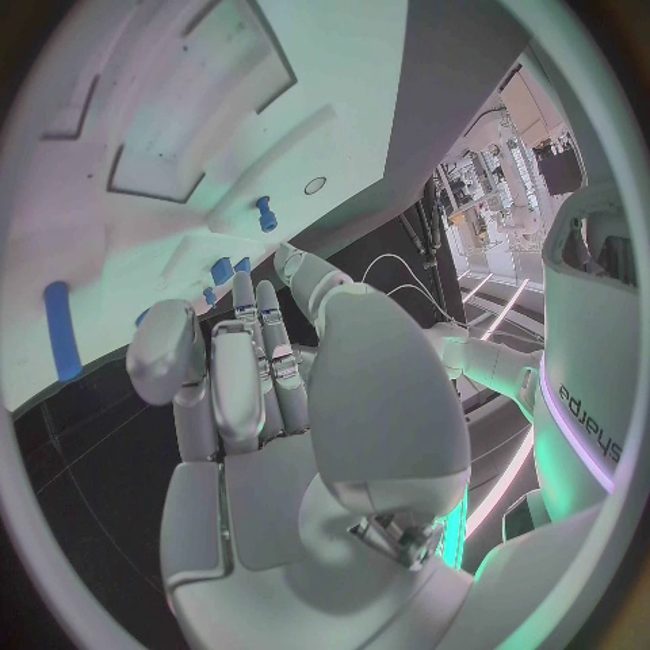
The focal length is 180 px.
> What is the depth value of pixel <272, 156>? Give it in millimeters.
92mm.
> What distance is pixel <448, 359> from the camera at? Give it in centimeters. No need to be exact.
38cm.
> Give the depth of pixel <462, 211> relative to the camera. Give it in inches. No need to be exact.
91in.
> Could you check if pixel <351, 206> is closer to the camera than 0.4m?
Yes.
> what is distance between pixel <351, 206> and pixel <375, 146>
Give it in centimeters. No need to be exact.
14cm.
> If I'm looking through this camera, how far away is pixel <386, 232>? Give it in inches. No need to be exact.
24in.
